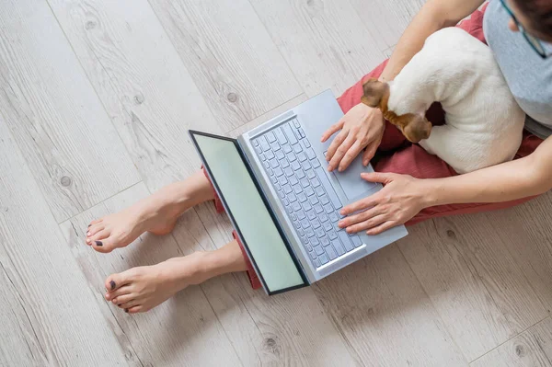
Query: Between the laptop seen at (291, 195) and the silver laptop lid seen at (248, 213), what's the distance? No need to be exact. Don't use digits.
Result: Ten centimetres.
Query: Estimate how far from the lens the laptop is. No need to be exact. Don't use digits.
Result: One hundred fifty centimetres.
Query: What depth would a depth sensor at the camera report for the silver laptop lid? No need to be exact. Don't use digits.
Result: One hundred forty-five centimetres.
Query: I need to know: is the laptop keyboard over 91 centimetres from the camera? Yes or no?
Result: Yes.
